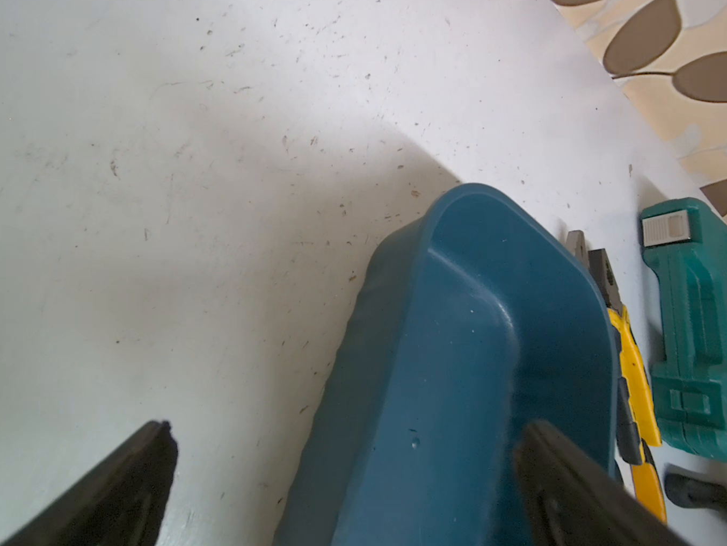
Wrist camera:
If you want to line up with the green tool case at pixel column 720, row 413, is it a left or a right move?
Looks like right.
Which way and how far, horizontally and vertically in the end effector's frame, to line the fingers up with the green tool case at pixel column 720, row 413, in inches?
Move 13 inches to the right and 7 inches down.
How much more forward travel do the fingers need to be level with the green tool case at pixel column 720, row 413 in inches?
Approx. 6 inches.
